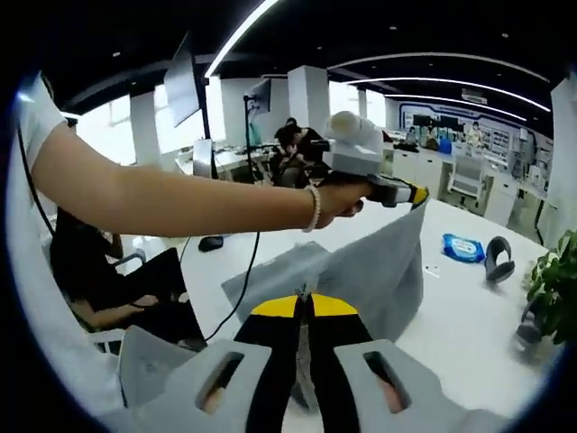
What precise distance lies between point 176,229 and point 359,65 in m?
5.91

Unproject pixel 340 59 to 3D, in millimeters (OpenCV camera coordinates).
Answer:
(1059, -3834, 3656)

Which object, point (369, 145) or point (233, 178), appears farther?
point (233, 178)

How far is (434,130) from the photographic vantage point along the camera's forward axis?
14.260ft

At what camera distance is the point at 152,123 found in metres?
3.32

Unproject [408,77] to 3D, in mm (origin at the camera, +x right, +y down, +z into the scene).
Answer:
(3210, -3890, 3841)

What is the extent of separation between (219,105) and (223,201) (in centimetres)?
524.7

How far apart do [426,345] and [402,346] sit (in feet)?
0.20

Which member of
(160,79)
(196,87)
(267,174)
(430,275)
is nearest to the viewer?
(430,275)

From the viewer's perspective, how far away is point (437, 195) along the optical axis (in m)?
2.20

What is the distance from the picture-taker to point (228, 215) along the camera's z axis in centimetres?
16.4

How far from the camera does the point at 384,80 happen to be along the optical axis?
4946mm

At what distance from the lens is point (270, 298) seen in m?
0.44

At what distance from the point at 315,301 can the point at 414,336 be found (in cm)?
37.7

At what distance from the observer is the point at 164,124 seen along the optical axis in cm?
352.9

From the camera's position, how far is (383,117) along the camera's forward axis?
20.046 feet

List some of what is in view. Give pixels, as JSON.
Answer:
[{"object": "seated person", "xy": [109, 280]}, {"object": "grey towel", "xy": [361, 271]}, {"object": "white worktop", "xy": [460, 316]}]

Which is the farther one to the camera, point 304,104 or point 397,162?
point 304,104
